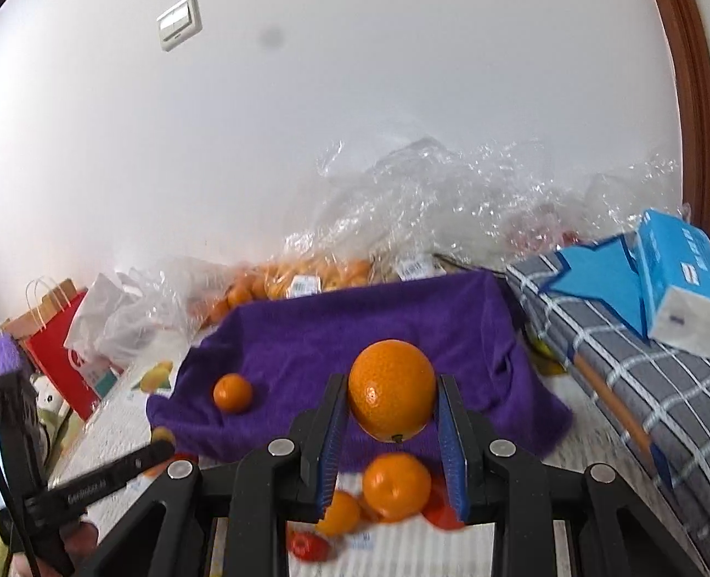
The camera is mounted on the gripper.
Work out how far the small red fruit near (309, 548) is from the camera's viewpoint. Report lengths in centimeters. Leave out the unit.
16.2
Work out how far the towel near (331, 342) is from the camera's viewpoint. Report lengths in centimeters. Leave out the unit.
37.2
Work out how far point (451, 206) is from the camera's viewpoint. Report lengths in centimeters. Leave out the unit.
43.4
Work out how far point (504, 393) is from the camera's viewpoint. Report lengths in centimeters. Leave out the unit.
22.1
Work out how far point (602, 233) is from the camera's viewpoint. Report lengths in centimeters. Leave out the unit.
34.7
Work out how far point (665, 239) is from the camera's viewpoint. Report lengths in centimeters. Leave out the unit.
20.8
